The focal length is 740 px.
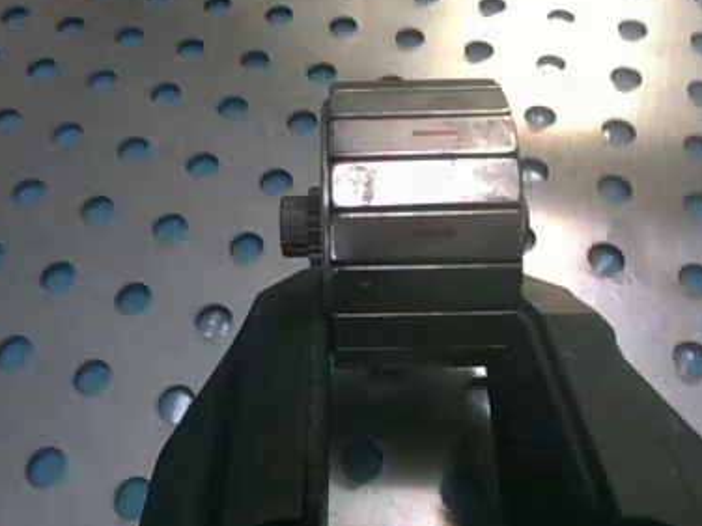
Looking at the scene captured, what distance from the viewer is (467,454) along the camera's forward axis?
0.363 feet

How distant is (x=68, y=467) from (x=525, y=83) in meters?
0.116

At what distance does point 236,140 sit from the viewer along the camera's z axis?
0.483 feet

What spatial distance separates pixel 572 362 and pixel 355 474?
0.145 feet

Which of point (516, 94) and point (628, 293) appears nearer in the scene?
point (628, 293)

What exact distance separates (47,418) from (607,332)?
0.086 meters

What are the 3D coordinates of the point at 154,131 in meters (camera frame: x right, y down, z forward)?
(-0.041, -0.027, 0.149)

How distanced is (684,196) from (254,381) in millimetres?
100

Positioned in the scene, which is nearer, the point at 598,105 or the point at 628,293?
the point at 628,293

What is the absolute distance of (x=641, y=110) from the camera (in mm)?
151

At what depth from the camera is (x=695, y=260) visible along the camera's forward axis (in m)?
0.131

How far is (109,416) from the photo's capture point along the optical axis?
11.6 cm

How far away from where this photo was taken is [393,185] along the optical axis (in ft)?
0.286

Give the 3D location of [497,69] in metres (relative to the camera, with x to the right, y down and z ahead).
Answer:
(0.032, -0.042, 0.159)

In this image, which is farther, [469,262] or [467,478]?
[467,478]

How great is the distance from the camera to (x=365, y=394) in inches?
4.58

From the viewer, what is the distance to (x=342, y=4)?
17.1 centimetres

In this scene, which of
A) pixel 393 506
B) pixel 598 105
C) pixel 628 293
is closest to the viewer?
pixel 393 506

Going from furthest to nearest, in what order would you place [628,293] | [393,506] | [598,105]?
[598,105] > [628,293] > [393,506]

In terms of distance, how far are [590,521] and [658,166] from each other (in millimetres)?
95

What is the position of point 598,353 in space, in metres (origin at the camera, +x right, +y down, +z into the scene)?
(0.027, 0.010, 0.081)

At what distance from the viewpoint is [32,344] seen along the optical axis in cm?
12.3

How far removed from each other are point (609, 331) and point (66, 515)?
0.082 metres
